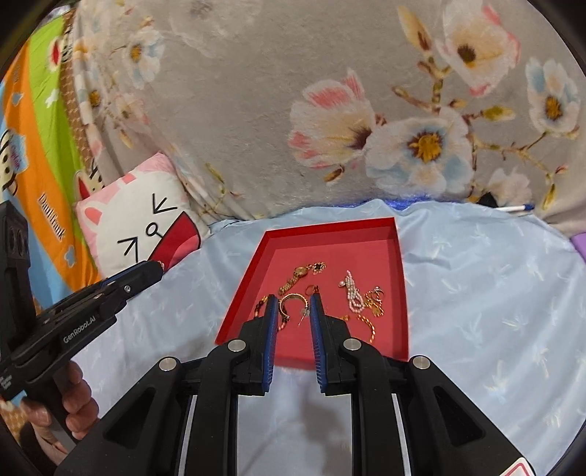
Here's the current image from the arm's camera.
Question: Please estimate how far point (392, 293) lies from point (206, 274). Report lengths in centimeters. Digits only.
Answer: 37.5

Question: Please estimate how far the cat-face pillow near (143, 223) lies from the grey floral blanket near (238, 110). Report lengths in centimeters. Digits only.
Answer: 36.2

Question: Please estimate how far point (390, 346) lies from the gold watch near (297, 276). Report lengths in centimeters. Digits only.
Answer: 19.0

Question: Please estimate how far point (394, 335) lies from point (339, 109). Report lengths in centimeters. Digits only.
Answer: 35.9

